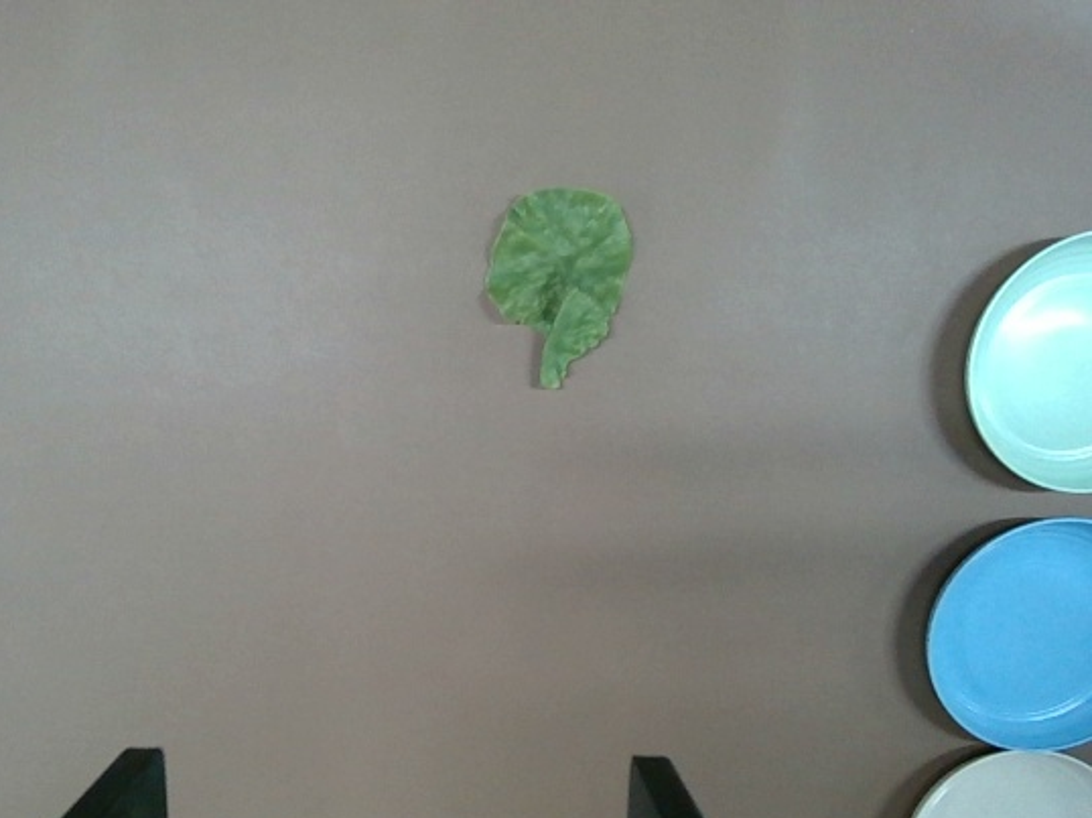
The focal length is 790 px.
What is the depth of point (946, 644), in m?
0.639
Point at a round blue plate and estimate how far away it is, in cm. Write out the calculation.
Location: (1013, 609)
Opposite edges: (1009, 530), (1009, 747)
Span in the image = 747 - 530 = 217 px
Real span ≈ 18.5 cm
Depth = focal length * real span / span in the image = 790 * 18.5 / 217 = 67.4 cm
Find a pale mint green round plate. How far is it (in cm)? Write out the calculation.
Location: (1032, 350)
Opposite edges: (1029, 262), (1029, 480)
Span in the image = 480 - 262 = 218 px
Real span ≈ 16.7 cm
Depth = focal length * real span / span in the image = 790 * 16.7 / 218 = 60.5 cm
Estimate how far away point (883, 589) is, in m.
0.646
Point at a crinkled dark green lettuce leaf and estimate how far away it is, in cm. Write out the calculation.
Location: (561, 252)
Opposite edges: (489, 267), (618, 302)
Span in the image = sqrt((618 - 489)^2 + (302 - 267)^2) = 134 px
Real span ≈ 10.2 cm
Depth = focal length * real span / span in the image = 790 * 10.2 / 134 = 60.1 cm
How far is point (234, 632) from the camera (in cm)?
64.9
